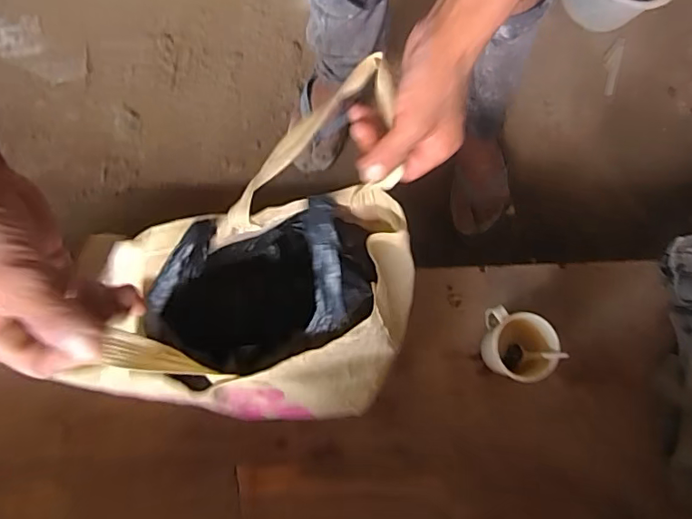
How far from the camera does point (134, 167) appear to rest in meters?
1.049

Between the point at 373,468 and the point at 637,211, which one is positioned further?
the point at 637,211

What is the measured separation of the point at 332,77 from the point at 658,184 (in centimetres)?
68.5

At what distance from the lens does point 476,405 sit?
72.6cm

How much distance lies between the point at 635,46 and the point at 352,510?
108.7 centimetres

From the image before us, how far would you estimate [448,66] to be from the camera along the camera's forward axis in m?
0.362

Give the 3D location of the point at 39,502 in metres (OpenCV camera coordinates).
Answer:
(-0.375, 0.302, 0.723)

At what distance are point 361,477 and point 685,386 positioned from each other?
18.62 inches

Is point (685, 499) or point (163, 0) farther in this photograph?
point (163, 0)

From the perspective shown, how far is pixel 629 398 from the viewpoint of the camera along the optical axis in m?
0.712

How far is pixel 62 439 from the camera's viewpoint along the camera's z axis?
2.431 feet

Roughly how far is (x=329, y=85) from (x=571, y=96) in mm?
500

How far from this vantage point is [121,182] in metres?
1.046

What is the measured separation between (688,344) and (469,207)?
439 millimetres

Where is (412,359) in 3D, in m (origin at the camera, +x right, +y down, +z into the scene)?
(0.099, 0.144, 0.741)

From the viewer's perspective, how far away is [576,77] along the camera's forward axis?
100.9cm

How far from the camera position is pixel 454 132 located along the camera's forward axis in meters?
0.400

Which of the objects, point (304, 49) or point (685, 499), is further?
point (304, 49)

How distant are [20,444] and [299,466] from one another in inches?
13.92

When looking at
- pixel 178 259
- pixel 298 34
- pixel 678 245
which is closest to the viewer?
pixel 178 259

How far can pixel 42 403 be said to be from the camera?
2.443 feet

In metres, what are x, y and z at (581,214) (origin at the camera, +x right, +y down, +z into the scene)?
(0.473, -0.090, 0.969)

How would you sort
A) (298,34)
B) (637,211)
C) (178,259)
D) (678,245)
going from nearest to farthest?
(178,259) → (678,245) → (637,211) → (298,34)
